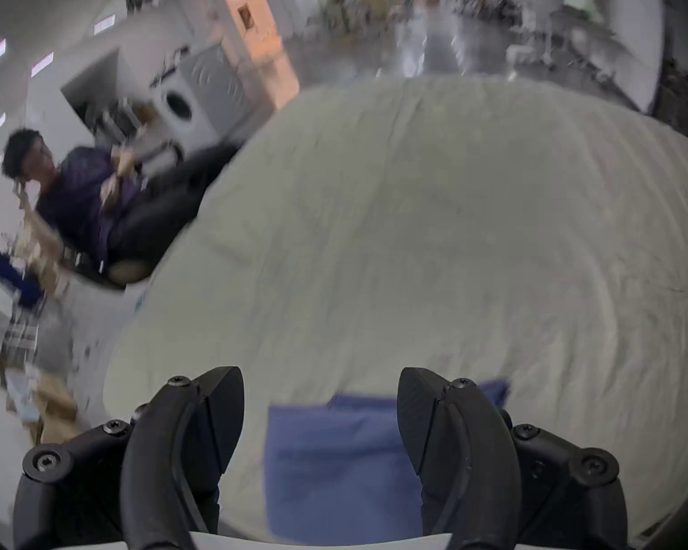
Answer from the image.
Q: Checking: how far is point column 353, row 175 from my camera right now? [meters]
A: 0.47
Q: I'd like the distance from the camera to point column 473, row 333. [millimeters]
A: 277
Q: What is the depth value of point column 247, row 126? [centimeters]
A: 195
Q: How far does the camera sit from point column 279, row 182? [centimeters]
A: 52
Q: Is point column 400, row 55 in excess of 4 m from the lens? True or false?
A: False
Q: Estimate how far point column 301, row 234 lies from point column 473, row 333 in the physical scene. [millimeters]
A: 300
